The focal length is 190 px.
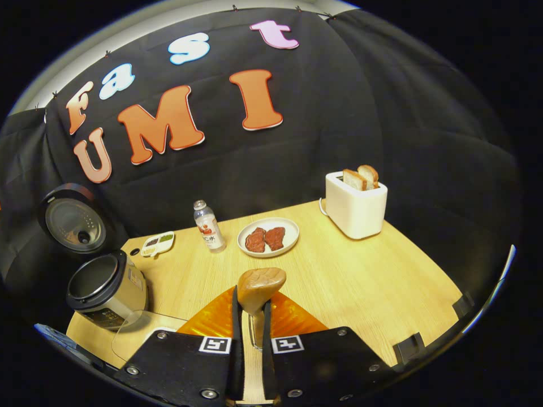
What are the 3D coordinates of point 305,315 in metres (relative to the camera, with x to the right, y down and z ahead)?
(0.024, 0.079, 0.091)

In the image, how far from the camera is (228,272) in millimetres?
471

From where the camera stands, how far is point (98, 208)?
303 mm

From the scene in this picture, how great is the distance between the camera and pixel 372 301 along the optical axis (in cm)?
28.4

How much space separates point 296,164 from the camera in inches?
29.11

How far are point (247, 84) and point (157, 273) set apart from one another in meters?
0.870

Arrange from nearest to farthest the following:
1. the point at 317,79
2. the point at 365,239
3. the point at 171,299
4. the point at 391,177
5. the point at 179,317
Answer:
the point at 179,317 → the point at 171,299 → the point at 365,239 → the point at 317,79 → the point at 391,177

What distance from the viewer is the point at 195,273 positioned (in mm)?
473

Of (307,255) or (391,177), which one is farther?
(391,177)

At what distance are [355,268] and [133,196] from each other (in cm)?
96.7

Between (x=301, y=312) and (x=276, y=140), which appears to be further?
(x=276, y=140)

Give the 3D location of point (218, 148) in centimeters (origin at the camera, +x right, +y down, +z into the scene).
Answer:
(-20.7, -25.1, 67.3)

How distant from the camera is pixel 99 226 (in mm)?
314

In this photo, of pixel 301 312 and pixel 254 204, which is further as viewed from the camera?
pixel 254 204

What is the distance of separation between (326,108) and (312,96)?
0.267ft

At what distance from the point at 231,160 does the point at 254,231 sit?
0.334m

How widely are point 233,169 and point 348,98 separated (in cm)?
63.4

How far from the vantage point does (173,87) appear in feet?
1.676

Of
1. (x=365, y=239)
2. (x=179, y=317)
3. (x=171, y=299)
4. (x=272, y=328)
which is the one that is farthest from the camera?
(x=365, y=239)

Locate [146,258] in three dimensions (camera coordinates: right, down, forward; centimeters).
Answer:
(-50.8, 25.7, 57.9)

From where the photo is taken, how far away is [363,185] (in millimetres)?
421

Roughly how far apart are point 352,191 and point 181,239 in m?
0.677

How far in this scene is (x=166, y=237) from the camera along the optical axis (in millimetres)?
704
